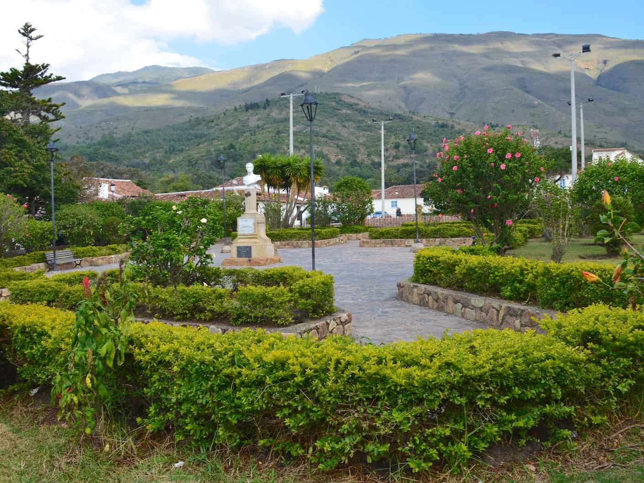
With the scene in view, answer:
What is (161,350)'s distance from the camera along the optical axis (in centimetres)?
343

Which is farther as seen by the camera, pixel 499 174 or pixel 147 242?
pixel 499 174

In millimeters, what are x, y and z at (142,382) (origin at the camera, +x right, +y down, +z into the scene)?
(-1272, 998, 3596)

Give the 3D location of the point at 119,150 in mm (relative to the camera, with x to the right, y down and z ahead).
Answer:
(-31455, -14172, 78652)

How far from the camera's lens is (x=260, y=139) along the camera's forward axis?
70.6 meters

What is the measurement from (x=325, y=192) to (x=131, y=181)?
79.5 feet

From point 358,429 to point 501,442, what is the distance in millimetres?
905

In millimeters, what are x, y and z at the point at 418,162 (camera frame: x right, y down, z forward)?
(12869, -10607, 69230)

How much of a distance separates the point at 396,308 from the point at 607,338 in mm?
5171

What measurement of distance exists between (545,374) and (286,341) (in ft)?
5.56

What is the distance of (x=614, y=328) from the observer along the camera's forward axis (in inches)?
144

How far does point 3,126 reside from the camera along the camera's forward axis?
2534 cm

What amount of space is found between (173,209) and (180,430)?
470 centimetres

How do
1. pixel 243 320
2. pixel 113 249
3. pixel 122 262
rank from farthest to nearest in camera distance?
pixel 113 249, pixel 243 320, pixel 122 262

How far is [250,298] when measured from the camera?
5.97m

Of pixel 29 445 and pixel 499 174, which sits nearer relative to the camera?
pixel 29 445

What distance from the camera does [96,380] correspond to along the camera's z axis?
3120 mm

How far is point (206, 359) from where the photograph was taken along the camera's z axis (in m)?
3.27

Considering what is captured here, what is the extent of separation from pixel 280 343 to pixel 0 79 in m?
34.6

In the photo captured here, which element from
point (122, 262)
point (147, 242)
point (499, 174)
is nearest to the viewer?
point (122, 262)

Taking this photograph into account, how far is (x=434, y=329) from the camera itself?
709 cm

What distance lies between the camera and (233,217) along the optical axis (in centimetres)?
3042

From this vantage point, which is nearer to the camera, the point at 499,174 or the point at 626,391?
the point at 626,391
